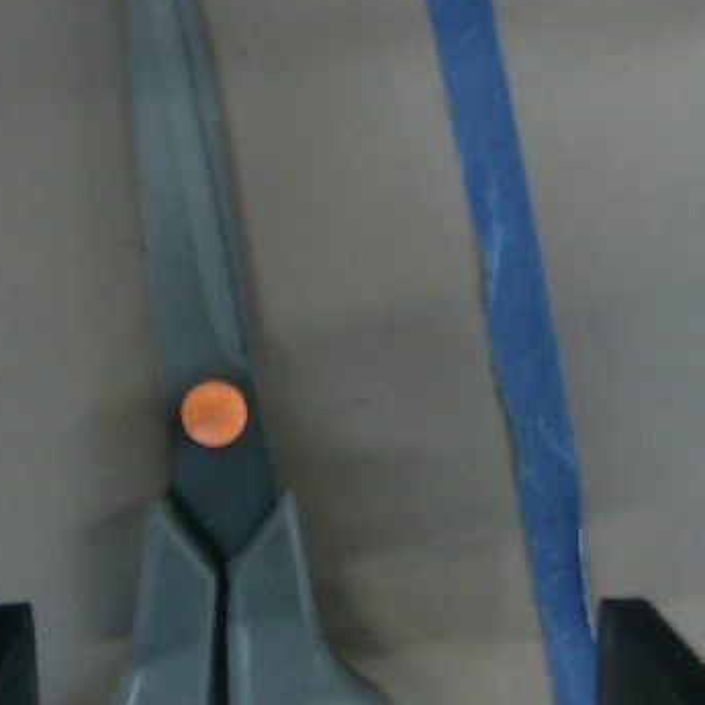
(1) Relative move from jaws to the scissors at [233, 687]? In centimeters, please.
Solution: Left by 1.3 centimeters, down by 0.7 centimeters and back by 0.7 centimeters.
